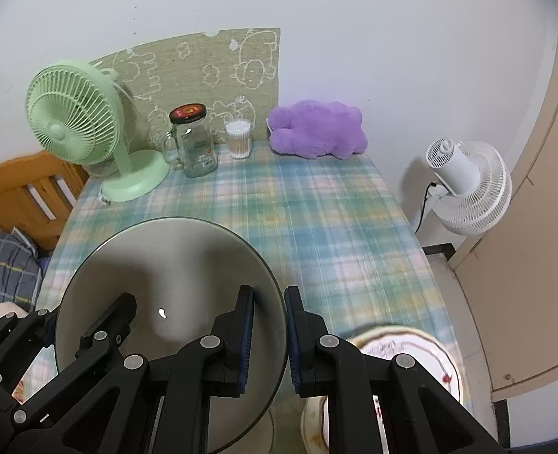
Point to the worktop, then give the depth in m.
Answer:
(329, 220), 0.424 m

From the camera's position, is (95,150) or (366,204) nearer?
(95,150)

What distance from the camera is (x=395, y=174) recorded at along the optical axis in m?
0.743

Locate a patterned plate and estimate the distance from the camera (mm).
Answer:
(421,351), 231 mm

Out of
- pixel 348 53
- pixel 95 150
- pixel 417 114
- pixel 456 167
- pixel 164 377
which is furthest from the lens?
pixel 417 114

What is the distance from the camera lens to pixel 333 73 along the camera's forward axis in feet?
1.578

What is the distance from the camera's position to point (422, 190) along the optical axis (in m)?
0.802

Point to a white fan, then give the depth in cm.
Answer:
(466, 188), 52.4 cm

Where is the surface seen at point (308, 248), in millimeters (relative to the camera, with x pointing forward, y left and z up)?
(385, -47, -34)

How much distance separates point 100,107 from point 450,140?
2.410 feet

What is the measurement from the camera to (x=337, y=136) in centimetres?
50.8

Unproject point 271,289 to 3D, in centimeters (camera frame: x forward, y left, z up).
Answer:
(10.7, 0.3, -2.7)

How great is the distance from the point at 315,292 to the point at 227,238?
242 millimetres

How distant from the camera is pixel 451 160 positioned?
1.570ft

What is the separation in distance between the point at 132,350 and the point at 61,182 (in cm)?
73.0

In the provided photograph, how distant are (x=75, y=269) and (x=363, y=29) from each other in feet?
2.497

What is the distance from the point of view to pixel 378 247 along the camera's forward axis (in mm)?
389

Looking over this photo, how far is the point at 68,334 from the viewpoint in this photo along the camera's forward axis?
3.61 inches

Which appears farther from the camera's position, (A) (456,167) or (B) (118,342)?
(A) (456,167)

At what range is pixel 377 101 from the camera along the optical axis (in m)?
0.543
